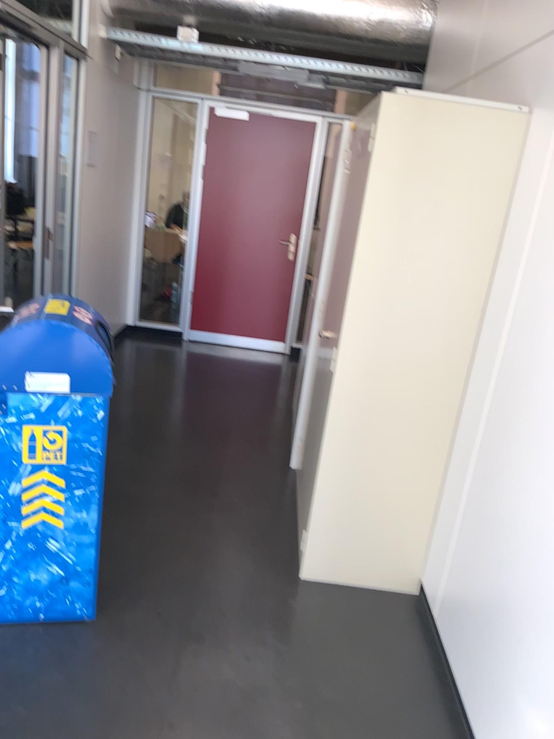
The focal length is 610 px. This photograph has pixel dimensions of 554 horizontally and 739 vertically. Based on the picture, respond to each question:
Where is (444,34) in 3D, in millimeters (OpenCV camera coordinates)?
(902, -1805, 3336)

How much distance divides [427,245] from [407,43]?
95.0 inches

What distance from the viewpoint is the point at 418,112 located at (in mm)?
2068

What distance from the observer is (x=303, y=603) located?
2426 mm

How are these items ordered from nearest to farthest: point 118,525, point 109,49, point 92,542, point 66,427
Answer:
point 66,427, point 92,542, point 118,525, point 109,49

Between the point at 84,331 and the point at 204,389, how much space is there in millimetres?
2734

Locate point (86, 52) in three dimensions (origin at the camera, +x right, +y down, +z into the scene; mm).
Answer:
(-1186, -1951, 3803)

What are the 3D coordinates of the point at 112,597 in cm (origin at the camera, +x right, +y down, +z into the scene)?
(-62, 86, 231)

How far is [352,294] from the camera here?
2.25m

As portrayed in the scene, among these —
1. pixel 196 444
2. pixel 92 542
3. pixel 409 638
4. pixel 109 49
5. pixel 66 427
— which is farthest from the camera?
pixel 109 49

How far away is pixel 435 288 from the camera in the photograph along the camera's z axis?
2.24 m

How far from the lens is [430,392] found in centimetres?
236

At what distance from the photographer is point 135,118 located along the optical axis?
15.6ft

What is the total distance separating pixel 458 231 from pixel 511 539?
3.50 feet

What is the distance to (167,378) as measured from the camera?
4.72 meters

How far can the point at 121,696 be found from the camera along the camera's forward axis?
6.19 feet

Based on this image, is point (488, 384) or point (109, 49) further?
point (109, 49)

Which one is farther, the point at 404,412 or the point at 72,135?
the point at 72,135

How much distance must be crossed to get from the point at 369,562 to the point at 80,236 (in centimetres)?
298

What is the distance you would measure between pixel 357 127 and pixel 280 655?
197cm

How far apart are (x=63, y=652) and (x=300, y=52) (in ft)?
12.4

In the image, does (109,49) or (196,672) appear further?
(109,49)

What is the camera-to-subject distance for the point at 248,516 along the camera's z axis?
2984 millimetres
